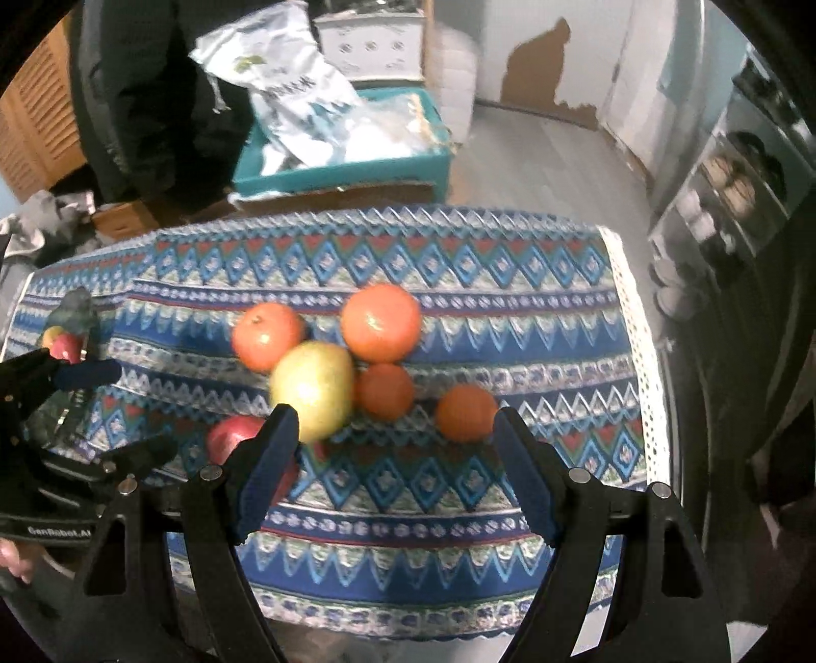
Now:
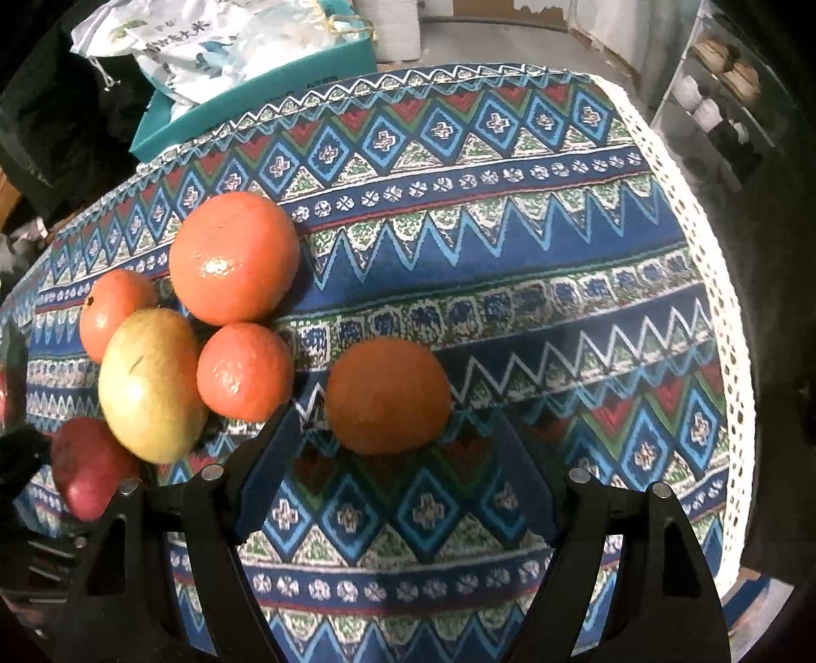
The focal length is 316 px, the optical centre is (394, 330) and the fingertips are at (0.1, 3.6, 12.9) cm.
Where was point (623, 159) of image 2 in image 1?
[605, 297]
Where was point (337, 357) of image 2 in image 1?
[430, 391]
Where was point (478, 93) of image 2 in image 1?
[527, 241]
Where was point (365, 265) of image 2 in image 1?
[452, 343]
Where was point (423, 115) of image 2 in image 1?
[492, 250]
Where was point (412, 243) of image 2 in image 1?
[478, 335]
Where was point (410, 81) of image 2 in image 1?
[487, 223]
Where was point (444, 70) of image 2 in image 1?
[508, 216]
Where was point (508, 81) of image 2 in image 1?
[547, 235]
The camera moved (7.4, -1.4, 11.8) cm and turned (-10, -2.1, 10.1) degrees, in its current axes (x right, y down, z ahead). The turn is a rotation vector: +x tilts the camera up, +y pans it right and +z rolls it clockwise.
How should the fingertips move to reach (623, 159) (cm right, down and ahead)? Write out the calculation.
Match in image 1: (605, 297)
Lens distortion: too large to triangulate
Depth ≈ 13.4 cm
Right of the camera ≈ 14.1 cm
Down from the camera ≈ -10.5 cm
From the fingertips = (right, down, depth) - fingertips = (14.1, -10.5, 13.4) - (0.1, 3.6, 12.9) = (14.0, -14.1, 0.5) cm
Would closing now pinch that exact spot? no
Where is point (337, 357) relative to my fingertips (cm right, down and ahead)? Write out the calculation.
Match in image 1: (430, 391)
Lens distortion: small
Without the rotation = (430, 391) rotated by (10, 2.1, -10.1) degrees = (446, 327)
Shift in x = 446 - 337 = 109 px
Pixels from centre = 446 - 394 = 52 px
Depth = (focal length × move right - pixels from centre × move ahead) / shift = (316 × 7.4 - 52 × 11.8) / 109 = (2338.4 - 613.6) / 109 = 1724.8 / 109 = 15.8 cm
Right of the camera = (x - centre x) × depth / focal length = (337 - 394) × 15.8 / 316 = -2.9 cm
Down from the camera = (y - centre y) × depth / focal length = (357 - 330) × 15.8 / 316 = 1.4 cm
From the fingertips = (right, down, depth) - fingertips = (-2.9, 1.4, 15.8) - (0.1, 3.6, 12.9) = (-3.0, -2.2, 2.9) cm
Would closing now pinch that exact spot? no
